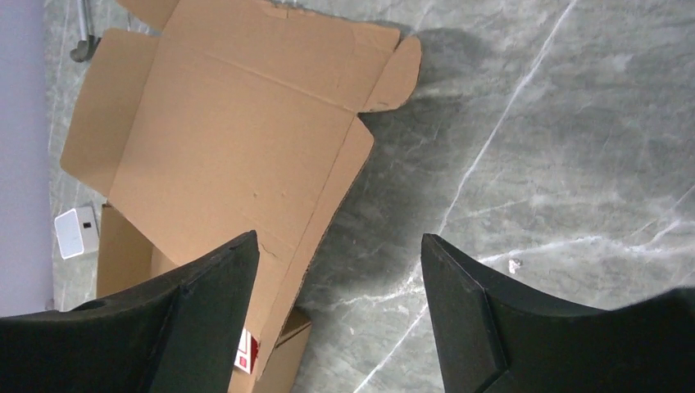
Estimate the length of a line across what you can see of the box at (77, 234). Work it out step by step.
Physical size ~ 7.2 cm
Endpoints: (71, 209), (82, 254)
Size in the image = sqrt((82 - 71)**2 + (254 - 209)**2) = 46 px
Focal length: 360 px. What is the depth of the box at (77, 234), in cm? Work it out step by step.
Depth = focal length * physical size / size in the image = 360 * 7.2 / 46 = 56.3 cm
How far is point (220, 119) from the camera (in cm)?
29.7
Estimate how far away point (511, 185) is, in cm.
21.0
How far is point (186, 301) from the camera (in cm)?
8.3
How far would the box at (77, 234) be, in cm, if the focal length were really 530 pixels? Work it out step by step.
Depth = focal length * physical size / size in the image = 530 * 7.2 / 46 = 83.0 cm
